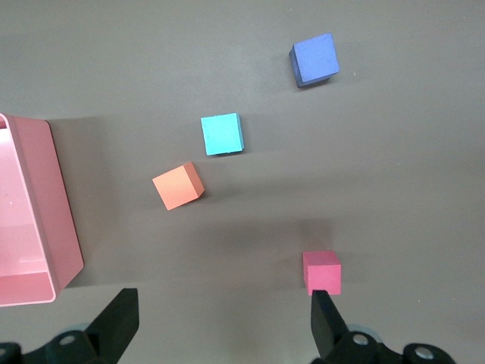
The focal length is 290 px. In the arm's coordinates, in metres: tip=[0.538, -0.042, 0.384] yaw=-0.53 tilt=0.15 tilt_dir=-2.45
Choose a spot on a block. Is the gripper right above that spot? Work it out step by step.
Block: at (179, 186)
Going straight down, the gripper lands at: (250, 170)
Offset right in the image ~ -0.117 m
Offset up in the image ~ -0.014 m
Image right, in the arm's axes = (cos(yaw), sin(yaw)) = (cos(-0.53), sin(-0.53)) = (0.863, -0.506)
Image up, in the arm's axes = (-sin(yaw), cos(yaw)) = (0.506, 0.863)
Move = offset right * image right + offset up * image up = -0.117 * (0.863, -0.506) + (-0.014) * (0.506, 0.863) = (-0.108, 0.047) m
Goal = tip + move = (0.538, -0.042) + (-0.108, 0.047) = (0.430, 0.005) m
Distance to move = sqrt((-0.108)**2 + 0.047**2) = 0.118 m
Lined up (within 0.02 m)? 0.118 >= 0.02, so no
